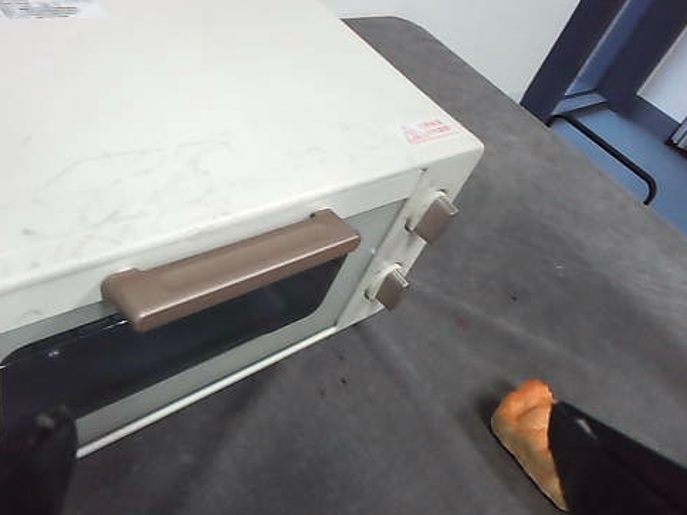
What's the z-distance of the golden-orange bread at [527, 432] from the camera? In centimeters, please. 50.9 cm
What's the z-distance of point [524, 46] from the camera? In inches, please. 61.1 in
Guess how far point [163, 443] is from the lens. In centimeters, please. 42.8 cm
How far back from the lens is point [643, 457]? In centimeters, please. 9.6 cm
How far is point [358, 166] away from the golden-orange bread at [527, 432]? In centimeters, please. 27.1 cm
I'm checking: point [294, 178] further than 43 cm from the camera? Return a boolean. False
